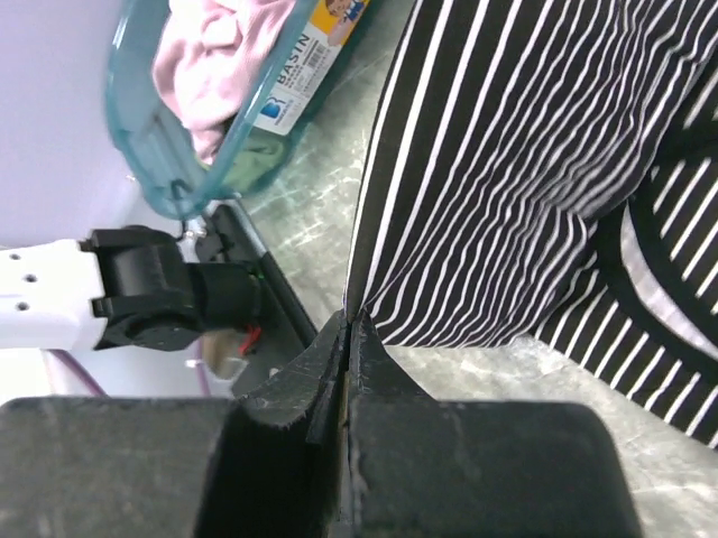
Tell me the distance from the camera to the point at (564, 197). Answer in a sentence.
The camera is separated from the point at (564, 197) by 20.8 cm.
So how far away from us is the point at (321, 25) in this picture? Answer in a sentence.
Seen from the camera, the point at (321, 25) lies at a depth of 30.7 cm.
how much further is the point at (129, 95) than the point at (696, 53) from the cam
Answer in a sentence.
The additional distance from the camera to the point at (129, 95), beyond the point at (696, 53), is 24.2 cm.
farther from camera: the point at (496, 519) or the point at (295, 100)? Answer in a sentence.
Of the point at (496, 519) and the point at (295, 100), the one sitting further away is the point at (295, 100).
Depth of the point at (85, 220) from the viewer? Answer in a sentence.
The depth at the point at (85, 220) is 62.1 cm.
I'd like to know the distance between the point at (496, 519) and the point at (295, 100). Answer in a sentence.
The distance separating the point at (496, 519) and the point at (295, 100) is roughly 35.3 cm.
